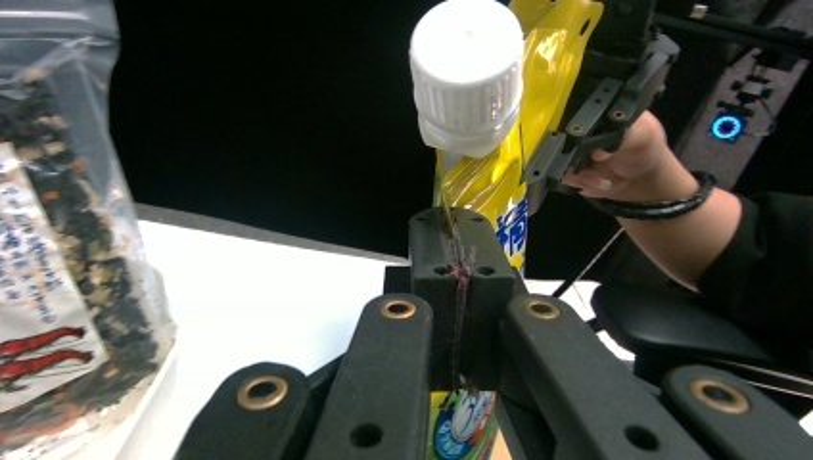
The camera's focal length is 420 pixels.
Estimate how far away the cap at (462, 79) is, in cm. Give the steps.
Physical size ≈ 2.4 cm
Edge pixels: (413, 79), (522, 79)
Apparent size = 522 - 413 = 109 px
Depth = focal length * physical size / apparent size = 420 * 2.4 / 109 = 9.2 cm
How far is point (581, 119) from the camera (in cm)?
19.8
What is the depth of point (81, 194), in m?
0.191
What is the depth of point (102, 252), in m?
0.204
